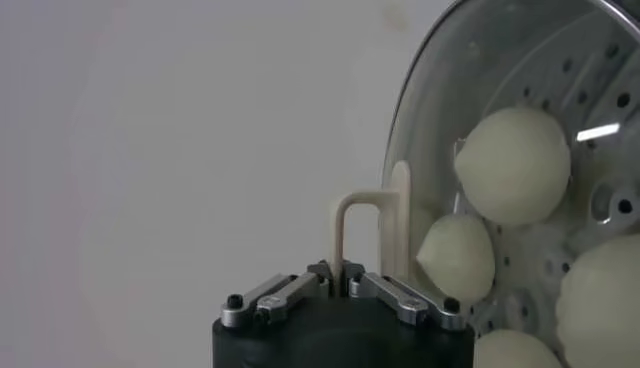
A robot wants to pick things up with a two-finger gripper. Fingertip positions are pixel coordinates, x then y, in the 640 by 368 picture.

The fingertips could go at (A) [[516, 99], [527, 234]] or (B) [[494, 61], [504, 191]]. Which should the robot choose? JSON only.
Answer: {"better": "A", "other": "finger_hits_object"}

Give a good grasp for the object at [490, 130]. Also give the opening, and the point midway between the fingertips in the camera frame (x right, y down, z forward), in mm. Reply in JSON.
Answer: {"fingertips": [[516, 99], [518, 234]], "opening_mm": 84, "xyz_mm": [121, -12, 202]}

